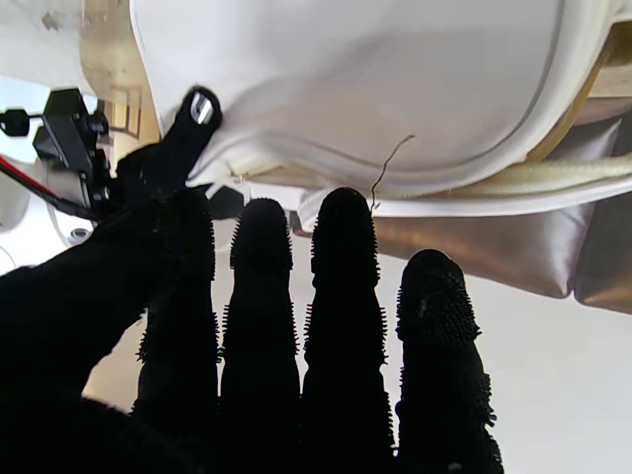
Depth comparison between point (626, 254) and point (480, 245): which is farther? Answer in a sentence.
That would be point (480, 245).

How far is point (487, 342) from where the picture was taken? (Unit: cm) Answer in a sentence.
I'd estimate 45.6 cm.

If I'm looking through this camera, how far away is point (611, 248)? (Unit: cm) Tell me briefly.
Roughly 41.5 cm from the viewpoint.

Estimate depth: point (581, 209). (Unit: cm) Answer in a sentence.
I'd say 43.3 cm.

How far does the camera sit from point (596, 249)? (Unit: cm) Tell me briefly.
Somewhere near 42.1 cm.

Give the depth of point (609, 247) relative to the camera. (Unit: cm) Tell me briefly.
Estimated at 41.6 cm.

